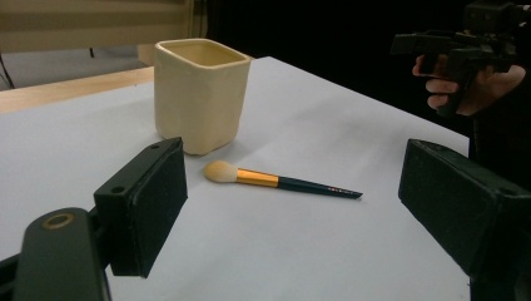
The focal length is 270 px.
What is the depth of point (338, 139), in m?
0.430
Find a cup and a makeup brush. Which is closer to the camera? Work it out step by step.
Cup: at (202, 69), depth ≈ 25.7 cm
Makeup brush: at (222, 172), depth ≈ 29.1 cm
Depths: 25.7 < 29.1
Closer to the camera: cup
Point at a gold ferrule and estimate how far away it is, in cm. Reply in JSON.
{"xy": [249, 177], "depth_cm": 29.9}
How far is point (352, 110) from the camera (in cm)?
53.5
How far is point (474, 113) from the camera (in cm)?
40.1
